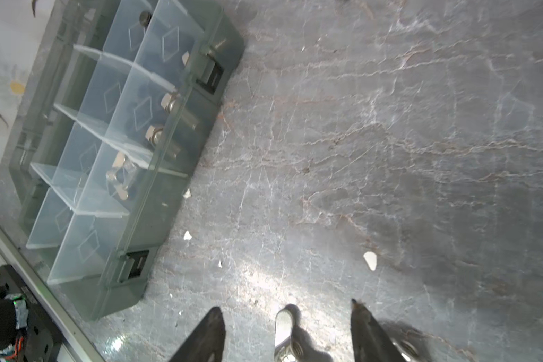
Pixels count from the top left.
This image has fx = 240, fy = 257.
(1) Gripper aimed at the loose wing nut @ (295, 361), within 50 mm? True or false?
Solution: False.
(2) how far forward must the claw go to be level with the loose wing nut @ (295, 361)
Solution: 36 mm ahead.
